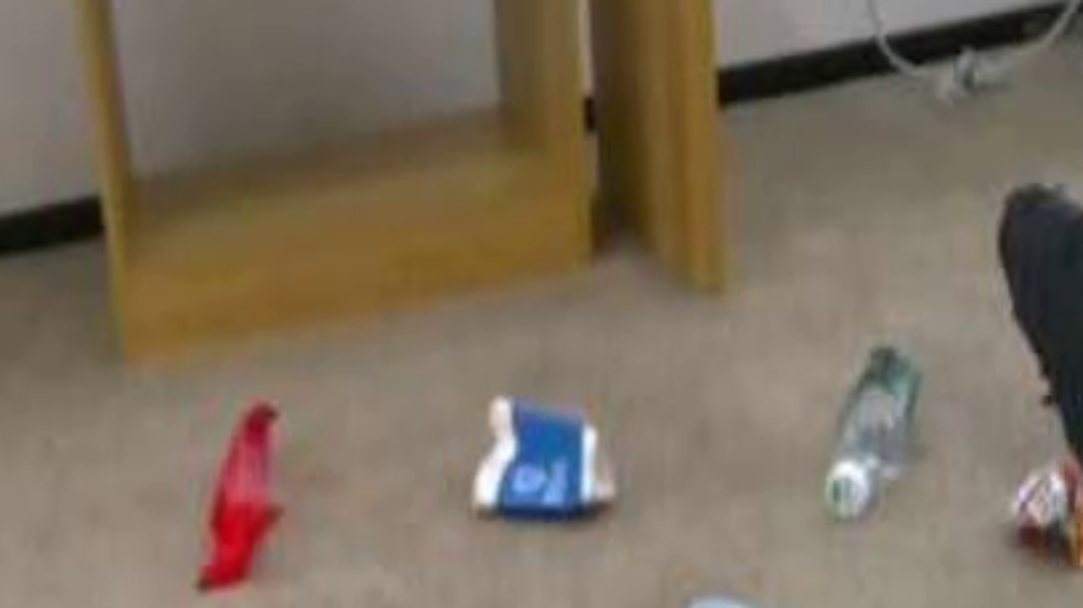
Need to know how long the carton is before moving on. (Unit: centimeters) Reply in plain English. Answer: In the real world, the longest dimension of the carton is about 10.8cm.
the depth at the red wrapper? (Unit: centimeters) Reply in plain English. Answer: Seen from the camera, the red wrapper lies at a depth of 112.9cm.
